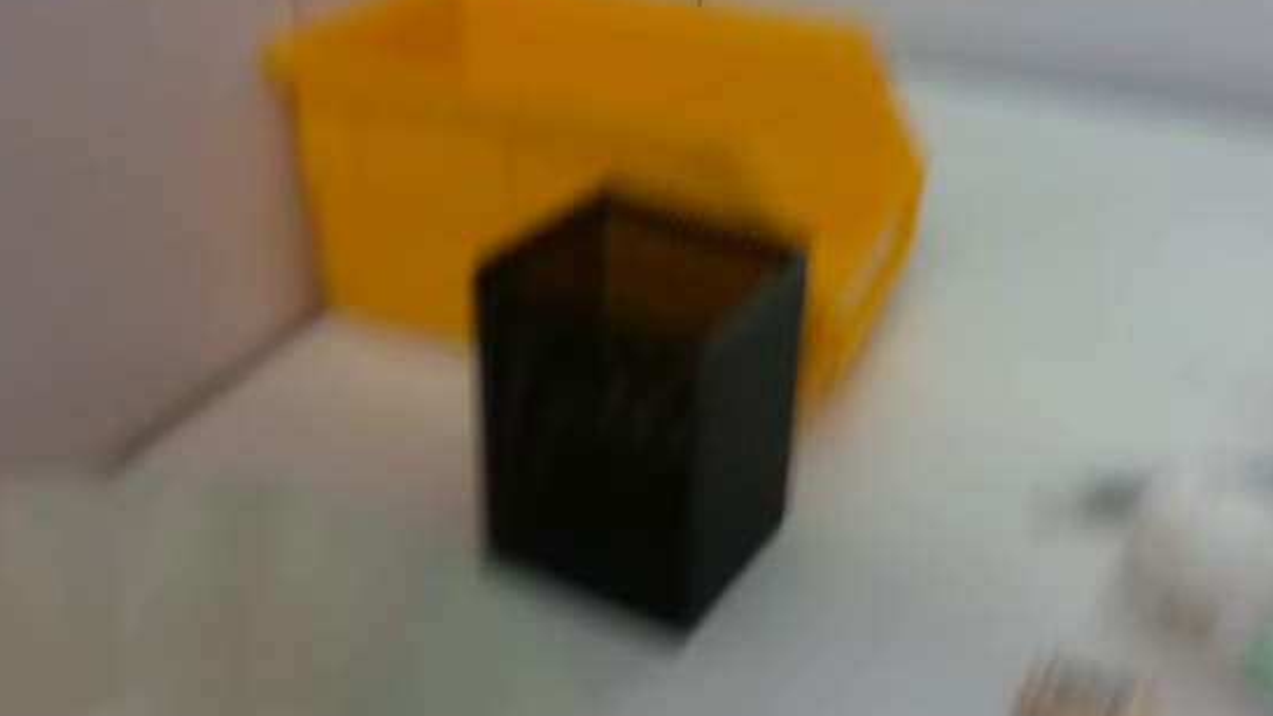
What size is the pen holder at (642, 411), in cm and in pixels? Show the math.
Physical size: about 12.1 cm
Edges: (611, 605), (648, 203)
Size in pixels = sqrt((648 - 611)^2 + (605 - 203)^2) = 404 px
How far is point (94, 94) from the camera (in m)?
0.435
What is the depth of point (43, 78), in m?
0.417
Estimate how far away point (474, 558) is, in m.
0.453
